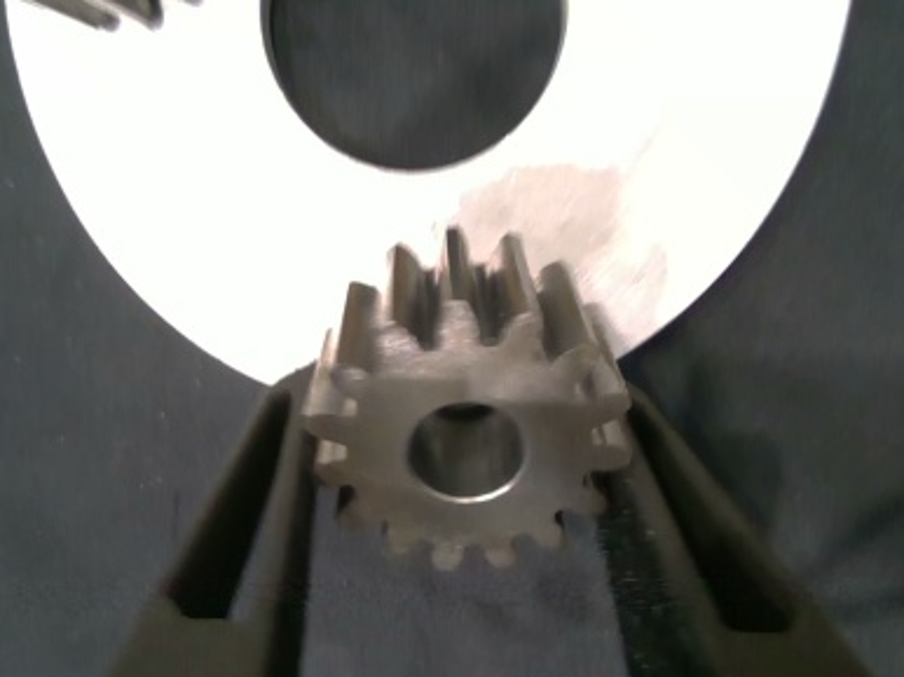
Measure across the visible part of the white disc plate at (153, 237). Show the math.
Real span ≈ 12.8 cm
Edge pixels: (64, 192), (781, 192)
Span in the image = 781 - 64 = 717 px
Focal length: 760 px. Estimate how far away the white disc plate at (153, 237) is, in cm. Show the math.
Distance = focal length · real span / span in the image = 760 · 12.8 / 717 = 13.6 cm
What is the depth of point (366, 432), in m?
0.10
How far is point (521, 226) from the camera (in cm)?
13.7
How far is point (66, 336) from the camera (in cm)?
15.1
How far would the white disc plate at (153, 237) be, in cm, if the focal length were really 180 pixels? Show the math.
Distance = focal length · real span / span in the image = 180 · 12.8 / 717 = 3.2 cm
